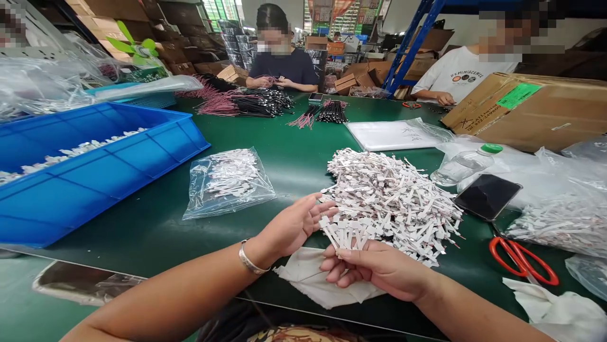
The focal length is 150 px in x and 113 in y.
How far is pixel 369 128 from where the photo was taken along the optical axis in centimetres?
60.0

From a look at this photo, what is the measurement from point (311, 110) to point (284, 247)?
76.2cm

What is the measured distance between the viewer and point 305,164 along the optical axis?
2.389 feet

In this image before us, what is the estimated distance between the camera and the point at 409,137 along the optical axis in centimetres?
56.7

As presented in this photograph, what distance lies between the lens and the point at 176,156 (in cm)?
40.5

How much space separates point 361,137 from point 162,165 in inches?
24.48

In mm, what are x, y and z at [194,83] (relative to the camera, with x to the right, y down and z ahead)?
(-501, -495, 643)

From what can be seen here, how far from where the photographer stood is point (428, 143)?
0.52m

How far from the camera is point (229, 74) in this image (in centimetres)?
219.9

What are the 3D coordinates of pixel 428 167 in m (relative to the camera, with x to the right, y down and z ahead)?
(0.371, -0.004, 0.460)

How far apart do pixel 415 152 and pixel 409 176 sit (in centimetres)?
27.0

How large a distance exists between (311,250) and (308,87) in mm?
1188

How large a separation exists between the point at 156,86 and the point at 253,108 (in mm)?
391

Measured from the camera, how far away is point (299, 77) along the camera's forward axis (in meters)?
1.03

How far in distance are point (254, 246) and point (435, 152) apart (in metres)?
0.66

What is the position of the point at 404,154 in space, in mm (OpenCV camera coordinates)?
(330, -66, 514)

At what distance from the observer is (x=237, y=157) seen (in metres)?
0.43

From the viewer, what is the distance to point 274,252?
0.19m
